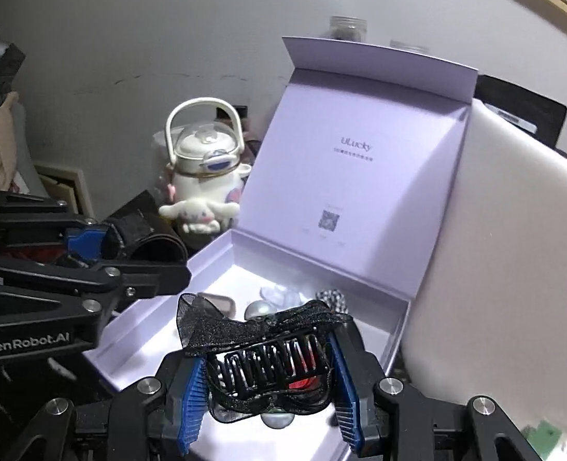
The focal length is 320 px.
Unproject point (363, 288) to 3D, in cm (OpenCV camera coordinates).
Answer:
(8.1, 5.8, 31.5)

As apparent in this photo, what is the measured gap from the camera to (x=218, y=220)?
374 millimetres

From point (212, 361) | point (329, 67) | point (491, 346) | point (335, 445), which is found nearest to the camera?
point (212, 361)

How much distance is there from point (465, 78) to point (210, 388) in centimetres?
34.1

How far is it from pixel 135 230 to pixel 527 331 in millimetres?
255

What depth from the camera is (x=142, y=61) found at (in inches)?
23.48

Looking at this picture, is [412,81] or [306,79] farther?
[306,79]

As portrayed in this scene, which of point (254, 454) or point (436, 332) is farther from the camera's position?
point (436, 332)

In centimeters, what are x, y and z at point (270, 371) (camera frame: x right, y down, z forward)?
(-0.4, 4.6, 9.7)

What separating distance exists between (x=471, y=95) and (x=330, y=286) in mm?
263

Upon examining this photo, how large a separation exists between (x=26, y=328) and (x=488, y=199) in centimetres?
27.3

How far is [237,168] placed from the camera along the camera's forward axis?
0.381 meters

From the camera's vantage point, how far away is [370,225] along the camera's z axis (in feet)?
1.039

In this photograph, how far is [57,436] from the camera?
1.91 inches

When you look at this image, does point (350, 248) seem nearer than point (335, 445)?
No

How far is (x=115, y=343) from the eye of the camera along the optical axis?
25.6 cm

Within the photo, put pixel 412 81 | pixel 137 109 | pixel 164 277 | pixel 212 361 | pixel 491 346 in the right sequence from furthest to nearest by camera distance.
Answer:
pixel 137 109, pixel 412 81, pixel 491 346, pixel 164 277, pixel 212 361

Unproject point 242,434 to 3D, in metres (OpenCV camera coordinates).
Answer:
(-0.033, 0.172, 0.229)

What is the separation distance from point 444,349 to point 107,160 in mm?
892

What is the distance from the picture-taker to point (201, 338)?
101mm

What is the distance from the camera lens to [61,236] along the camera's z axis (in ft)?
0.472

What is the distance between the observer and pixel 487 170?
0.667 ft

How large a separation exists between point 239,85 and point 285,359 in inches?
22.39
